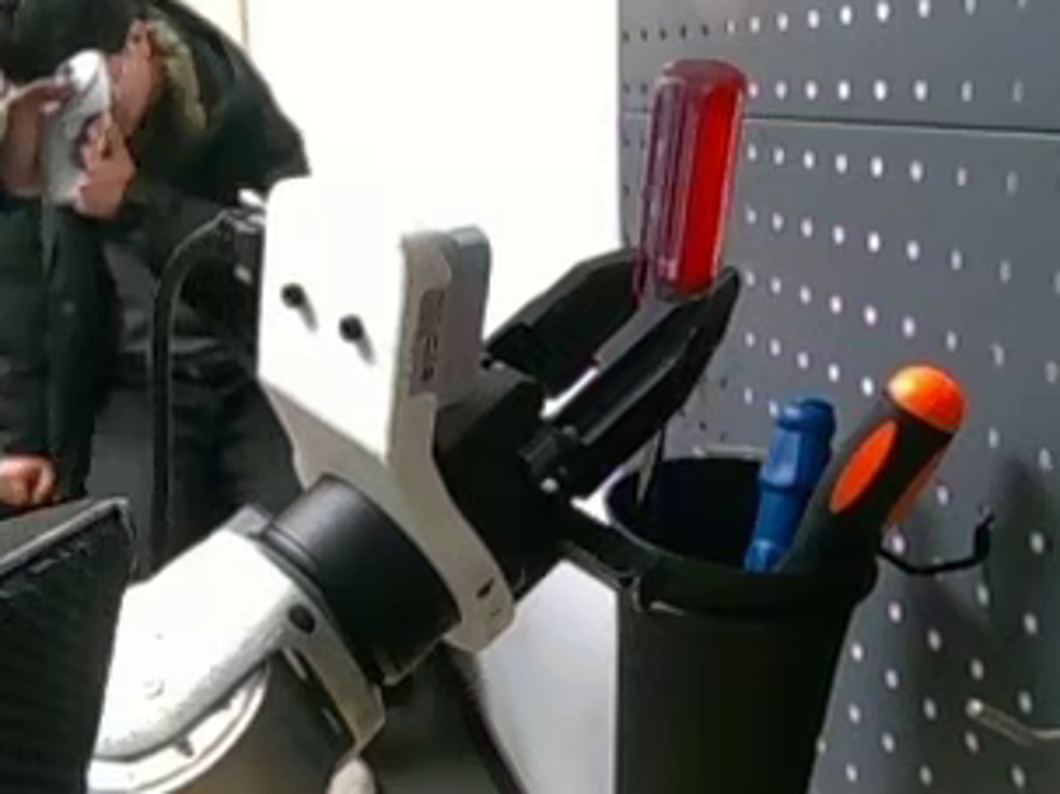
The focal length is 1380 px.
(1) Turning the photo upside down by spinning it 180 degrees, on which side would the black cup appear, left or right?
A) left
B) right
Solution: A
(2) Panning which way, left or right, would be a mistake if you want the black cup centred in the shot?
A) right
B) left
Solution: B
